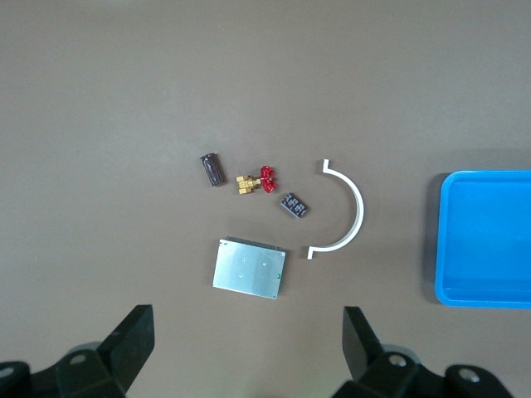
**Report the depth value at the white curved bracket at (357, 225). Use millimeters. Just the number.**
620

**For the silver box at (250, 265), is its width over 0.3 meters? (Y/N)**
N.

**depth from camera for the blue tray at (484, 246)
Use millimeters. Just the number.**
630

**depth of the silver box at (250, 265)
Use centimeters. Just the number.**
63

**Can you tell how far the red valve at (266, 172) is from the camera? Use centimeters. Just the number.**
61

